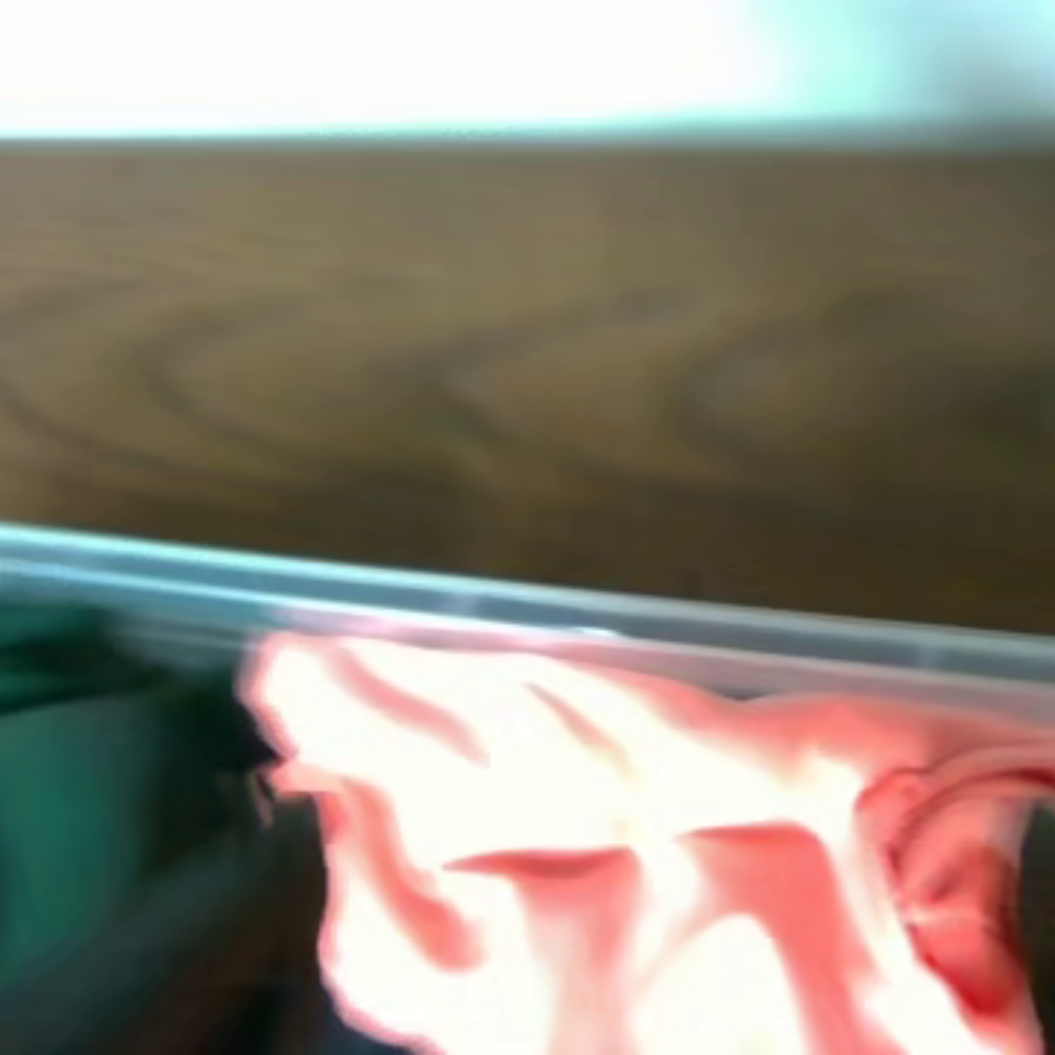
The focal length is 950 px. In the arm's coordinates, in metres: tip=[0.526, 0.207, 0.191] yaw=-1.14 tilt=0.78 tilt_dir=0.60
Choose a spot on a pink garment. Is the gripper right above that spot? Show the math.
Pink garment: pixel (616, 877)
Going straight down, the gripper lands at: (738, 866)
Error right in the image ≈ -0.022 m
Error up in the image ≈ -0.002 m
Image right, in the arm's axes = (cos(yaw), sin(yaw)) = (cos(-1.14), sin(-1.14)) = (0.418, -0.909)
Image up, in the arm's axes = (-sin(yaw), cos(yaw)) = (0.909, 0.418)
Move = error right × image right + error up × image up = -0.022 × (0.418, -0.909) + (-0.002) × (0.909, 0.418) = (-0.011, 0.019) m
New position = tip + move = (0.526, 0.207) + (-0.011, 0.019) = (0.515, 0.226) m
Length of the move = √((-0.011)² + 0.019²) = 0.022 m
Lined up (within 0.02 m)? 0.022 ≥ 0.02, so no
